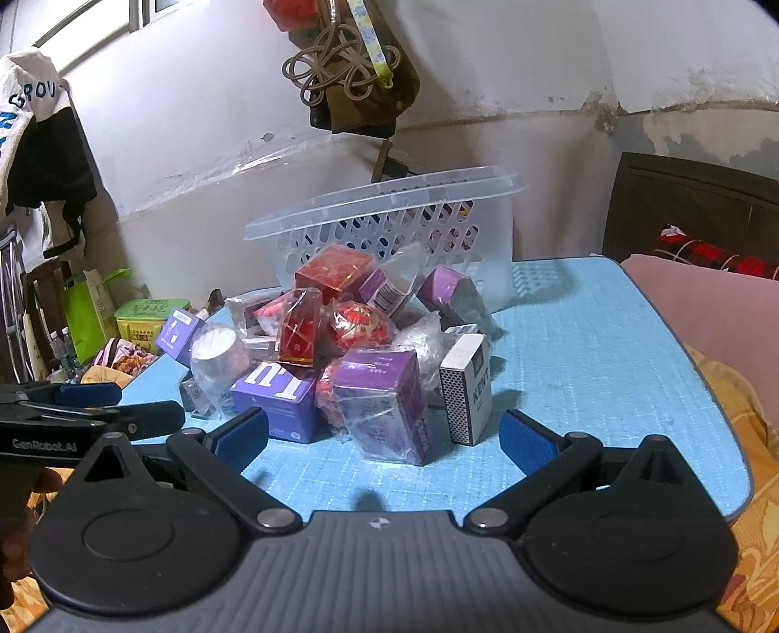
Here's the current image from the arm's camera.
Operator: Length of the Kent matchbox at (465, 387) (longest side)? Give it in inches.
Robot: The longest side of the Kent matchbox at (465, 387) is approximately 2.5 in.
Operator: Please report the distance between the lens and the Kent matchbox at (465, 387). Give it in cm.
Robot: Looking through the camera, the Kent matchbox at (465, 387) is about 17.9 cm away.
